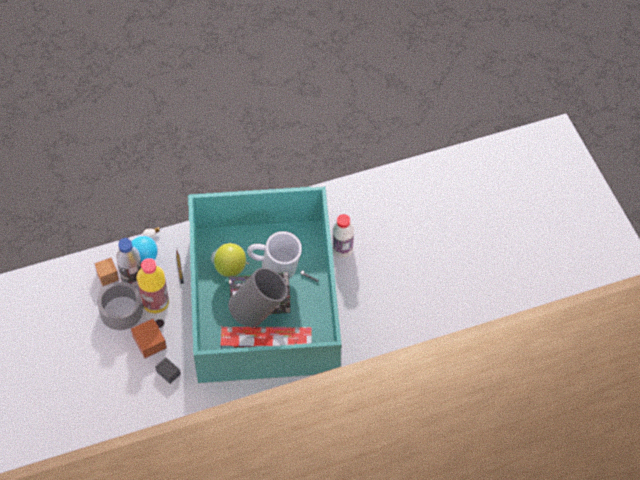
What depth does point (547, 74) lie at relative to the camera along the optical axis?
14.319 ft

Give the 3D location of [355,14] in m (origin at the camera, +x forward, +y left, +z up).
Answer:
(4.512, -0.117, 0.741)

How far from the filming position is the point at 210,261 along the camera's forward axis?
302.9 cm

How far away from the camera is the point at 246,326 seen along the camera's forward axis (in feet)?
9.256

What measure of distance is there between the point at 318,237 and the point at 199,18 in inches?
65.18

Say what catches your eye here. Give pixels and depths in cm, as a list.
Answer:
- box (263, 336): 287.8 cm

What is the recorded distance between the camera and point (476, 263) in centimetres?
302.9

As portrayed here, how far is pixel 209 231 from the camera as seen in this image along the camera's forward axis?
121.05 inches

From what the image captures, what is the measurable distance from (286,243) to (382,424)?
53.5 cm

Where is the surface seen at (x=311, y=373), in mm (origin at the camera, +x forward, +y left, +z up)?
(2865, 18, -279)

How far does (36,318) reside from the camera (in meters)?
2.951

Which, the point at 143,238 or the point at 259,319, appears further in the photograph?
the point at 143,238

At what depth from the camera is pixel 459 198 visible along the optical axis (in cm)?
312.9

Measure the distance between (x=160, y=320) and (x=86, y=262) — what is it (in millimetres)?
230

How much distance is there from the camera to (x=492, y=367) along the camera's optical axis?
2.541 m

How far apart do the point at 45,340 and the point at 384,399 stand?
0.824 metres

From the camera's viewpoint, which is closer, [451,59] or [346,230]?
[346,230]

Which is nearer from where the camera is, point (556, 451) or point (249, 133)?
point (556, 451)
